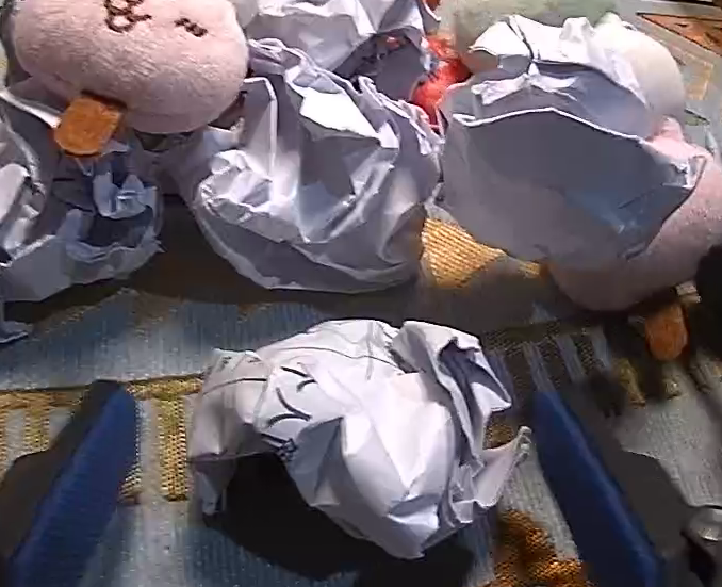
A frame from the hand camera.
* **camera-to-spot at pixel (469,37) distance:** 18 centimeters
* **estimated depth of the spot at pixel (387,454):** 10 centimeters
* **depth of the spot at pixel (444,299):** 17 centimeters
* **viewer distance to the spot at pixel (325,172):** 14 centimeters
